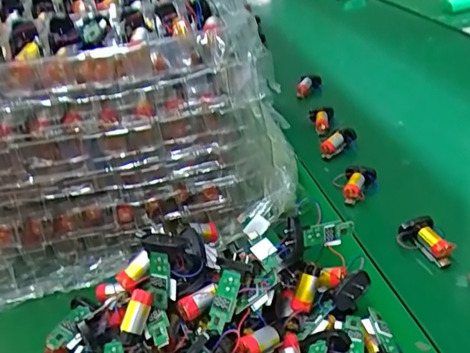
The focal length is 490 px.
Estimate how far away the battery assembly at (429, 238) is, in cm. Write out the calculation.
Edge pixels: (401, 223), (452, 252)
Physical size ≈ 5.2 cm
Apparent size = √((452 − 401)² + (252 − 223)²) = 59 px
Distance = focal length × physical size / apparent size = 490 × 5.2 / 59 = 43.2 cm
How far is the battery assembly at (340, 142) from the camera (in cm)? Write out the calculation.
Edge pixels: (321, 156), (354, 130)
Physical size ≈ 5.1 cm
Apparent size = √((354 − 321)² + (156 − 130)²) = 42 px
Distance = focal length × physical size / apparent size = 490 × 5.1 / 42 = 59.5 cm
